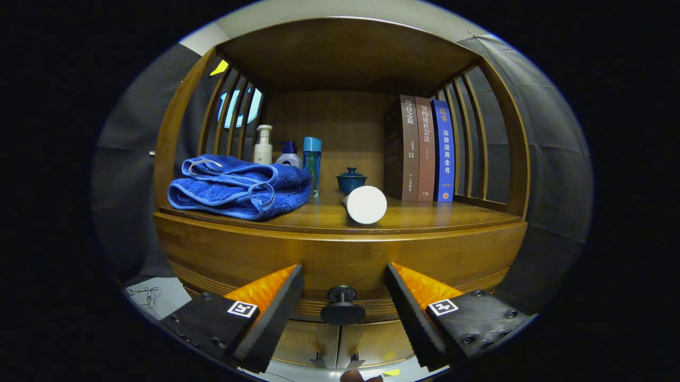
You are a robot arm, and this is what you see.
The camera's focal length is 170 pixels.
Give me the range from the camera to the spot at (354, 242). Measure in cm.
around 13.3 cm

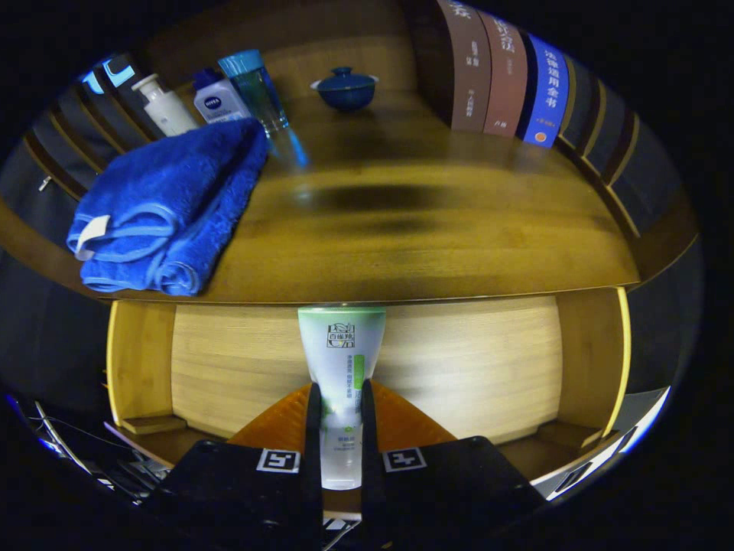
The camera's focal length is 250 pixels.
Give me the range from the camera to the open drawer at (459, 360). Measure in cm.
around 23.2 cm

